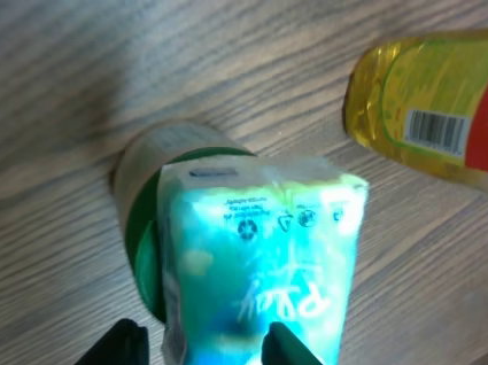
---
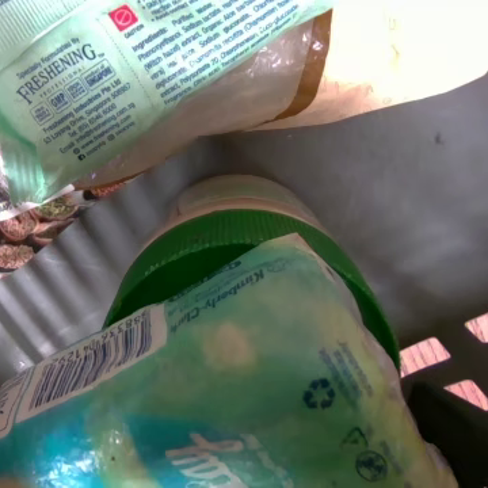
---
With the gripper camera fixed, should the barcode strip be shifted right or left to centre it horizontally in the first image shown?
Left
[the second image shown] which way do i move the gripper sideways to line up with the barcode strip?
Left
